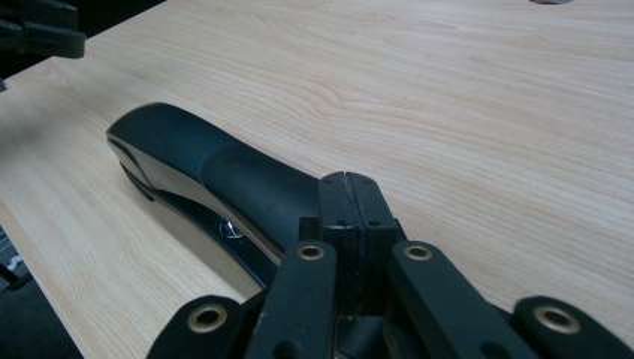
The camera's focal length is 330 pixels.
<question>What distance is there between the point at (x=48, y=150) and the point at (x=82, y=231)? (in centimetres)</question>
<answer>Around 13.4 cm.</answer>
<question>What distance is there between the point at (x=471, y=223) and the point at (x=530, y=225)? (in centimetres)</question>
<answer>Around 3.1 cm.</answer>
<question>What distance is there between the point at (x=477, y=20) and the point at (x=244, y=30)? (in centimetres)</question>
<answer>Around 27.9 cm.</answer>
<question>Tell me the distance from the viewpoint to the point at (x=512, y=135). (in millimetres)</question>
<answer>230 mm, roughly.</answer>
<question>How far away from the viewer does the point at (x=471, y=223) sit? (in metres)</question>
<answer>It's about 0.189 m away.</answer>
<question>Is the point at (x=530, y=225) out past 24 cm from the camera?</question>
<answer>no</answer>
